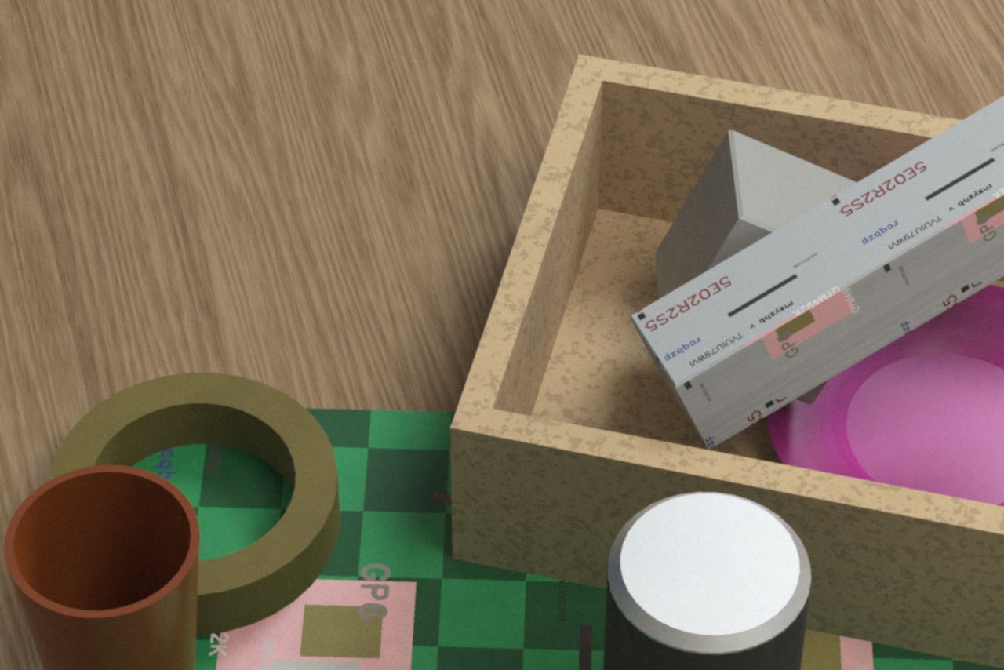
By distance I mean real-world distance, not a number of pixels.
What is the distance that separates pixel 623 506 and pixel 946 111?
30.0cm

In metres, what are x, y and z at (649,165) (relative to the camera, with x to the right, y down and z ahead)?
(0.059, -0.068, 1.283)

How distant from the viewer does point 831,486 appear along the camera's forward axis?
1.117 meters

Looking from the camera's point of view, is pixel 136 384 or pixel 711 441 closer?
pixel 711 441

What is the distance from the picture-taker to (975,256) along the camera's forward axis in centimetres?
113.9

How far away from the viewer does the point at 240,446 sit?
122.5 cm

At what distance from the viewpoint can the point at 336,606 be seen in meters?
1.176

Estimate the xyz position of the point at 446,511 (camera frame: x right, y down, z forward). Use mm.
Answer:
(-21, 66, 1206)

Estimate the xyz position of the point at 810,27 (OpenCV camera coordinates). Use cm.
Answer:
(13.4, -13.4, 139.0)

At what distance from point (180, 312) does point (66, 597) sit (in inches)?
7.62

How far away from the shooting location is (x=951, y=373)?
1243 millimetres

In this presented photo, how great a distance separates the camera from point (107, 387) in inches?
49.24

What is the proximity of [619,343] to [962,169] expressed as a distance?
0.179m

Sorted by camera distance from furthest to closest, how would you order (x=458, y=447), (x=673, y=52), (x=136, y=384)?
(x=673, y=52) > (x=136, y=384) > (x=458, y=447)

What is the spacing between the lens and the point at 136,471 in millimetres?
1084

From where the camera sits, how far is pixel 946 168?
3.754 ft

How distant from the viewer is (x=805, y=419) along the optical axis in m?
1.218

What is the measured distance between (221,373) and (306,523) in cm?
8.1

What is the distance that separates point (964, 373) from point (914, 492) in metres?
0.138

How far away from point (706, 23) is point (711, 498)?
38.9 centimetres

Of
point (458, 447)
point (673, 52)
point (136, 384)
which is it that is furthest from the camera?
point (673, 52)

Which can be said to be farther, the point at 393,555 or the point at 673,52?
the point at 673,52
